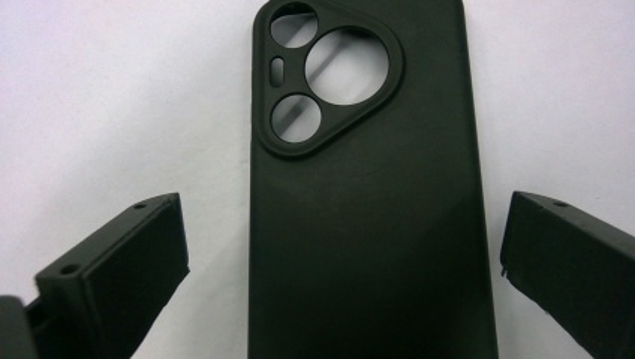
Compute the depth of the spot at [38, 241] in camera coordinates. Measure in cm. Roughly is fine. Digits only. 13
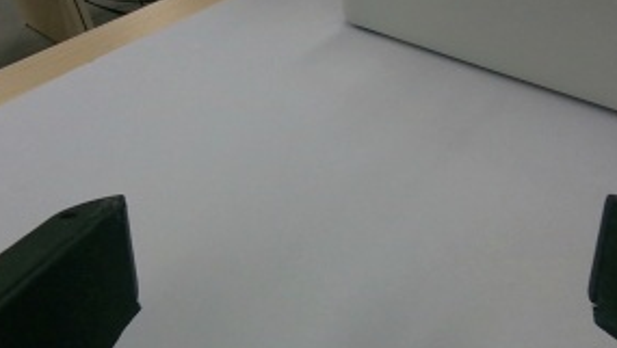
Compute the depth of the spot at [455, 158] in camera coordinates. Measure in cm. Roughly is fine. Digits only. 29
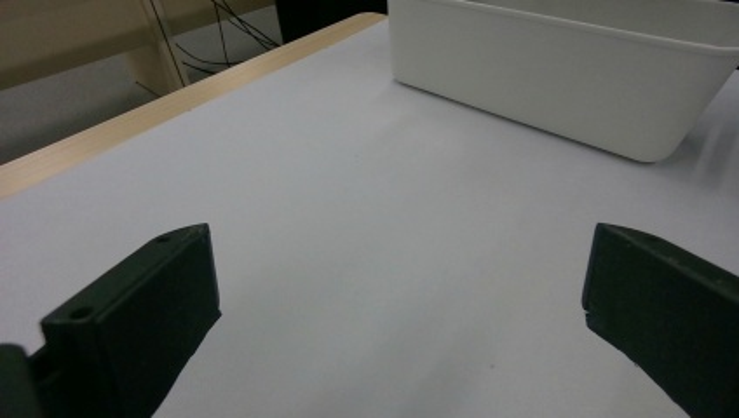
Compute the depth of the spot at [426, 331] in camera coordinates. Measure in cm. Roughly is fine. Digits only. 21
